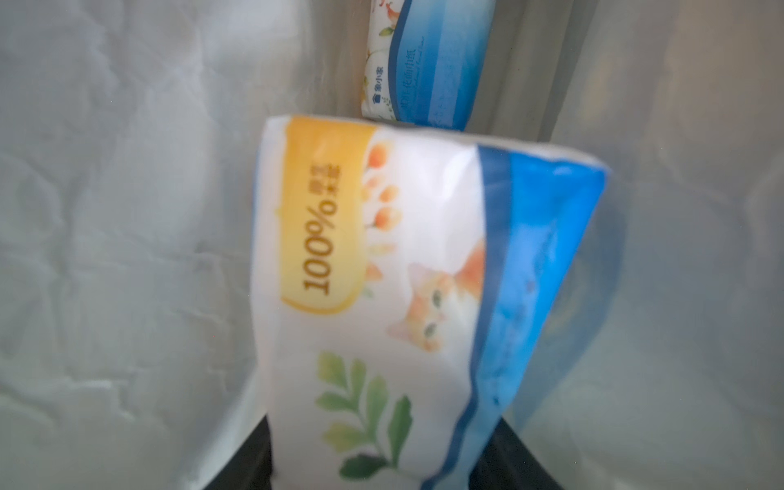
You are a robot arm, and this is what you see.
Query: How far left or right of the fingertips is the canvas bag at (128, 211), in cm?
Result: Approximately 6.2 centimetres to the left.
